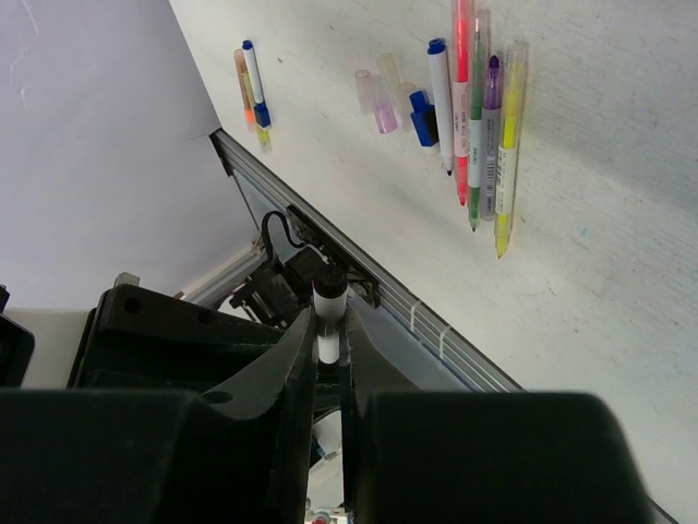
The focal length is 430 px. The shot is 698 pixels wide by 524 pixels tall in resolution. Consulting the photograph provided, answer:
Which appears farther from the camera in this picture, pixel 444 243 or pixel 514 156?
pixel 444 243

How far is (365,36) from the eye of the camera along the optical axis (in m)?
0.28

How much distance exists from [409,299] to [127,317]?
0.36 metres

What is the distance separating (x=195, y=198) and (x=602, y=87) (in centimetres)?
73.5

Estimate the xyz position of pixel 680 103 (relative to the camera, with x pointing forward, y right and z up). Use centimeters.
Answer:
(15.9, 12.5, 6.2)

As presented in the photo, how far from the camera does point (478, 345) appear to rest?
42.7 cm

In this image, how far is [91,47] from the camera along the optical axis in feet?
1.78

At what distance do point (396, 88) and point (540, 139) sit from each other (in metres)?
0.11

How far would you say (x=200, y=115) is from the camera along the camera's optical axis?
700 mm

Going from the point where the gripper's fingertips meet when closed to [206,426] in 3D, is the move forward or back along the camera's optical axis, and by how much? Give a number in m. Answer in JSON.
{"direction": "back", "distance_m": 0.107}

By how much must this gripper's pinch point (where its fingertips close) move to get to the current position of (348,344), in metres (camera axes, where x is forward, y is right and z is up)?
(-0.039, 0.006, -0.003)

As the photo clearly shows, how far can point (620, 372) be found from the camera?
0.28m

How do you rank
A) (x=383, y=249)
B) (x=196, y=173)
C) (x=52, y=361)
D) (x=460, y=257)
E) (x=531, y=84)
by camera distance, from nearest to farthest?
(x=52, y=361) → (x=531, y=84) → (x=460, y=257) → (x=383, y=249) → (x=196, y=173)

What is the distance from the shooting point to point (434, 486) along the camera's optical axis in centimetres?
3.0

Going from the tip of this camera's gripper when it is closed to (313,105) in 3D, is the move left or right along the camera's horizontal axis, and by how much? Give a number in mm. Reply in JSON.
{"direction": "left", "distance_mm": 27}

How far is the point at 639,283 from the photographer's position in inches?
8.82

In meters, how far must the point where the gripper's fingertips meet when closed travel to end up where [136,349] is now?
0.10

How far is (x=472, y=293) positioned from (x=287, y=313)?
10.31 inches

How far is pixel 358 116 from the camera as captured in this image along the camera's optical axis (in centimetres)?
34.5

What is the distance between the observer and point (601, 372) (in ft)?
0.97

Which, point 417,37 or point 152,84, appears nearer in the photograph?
point 417,37

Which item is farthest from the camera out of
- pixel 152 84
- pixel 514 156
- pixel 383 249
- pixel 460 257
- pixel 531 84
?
pixel 152 84

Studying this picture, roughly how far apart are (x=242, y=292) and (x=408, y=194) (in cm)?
28.1

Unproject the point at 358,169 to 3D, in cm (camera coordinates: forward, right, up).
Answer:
(40.1, 0.8, 9.3)

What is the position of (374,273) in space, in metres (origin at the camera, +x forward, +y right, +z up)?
(0.545, 0.032, -0.006)

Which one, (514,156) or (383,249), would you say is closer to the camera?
(514,156)

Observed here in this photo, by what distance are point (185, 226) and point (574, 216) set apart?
2.421ft
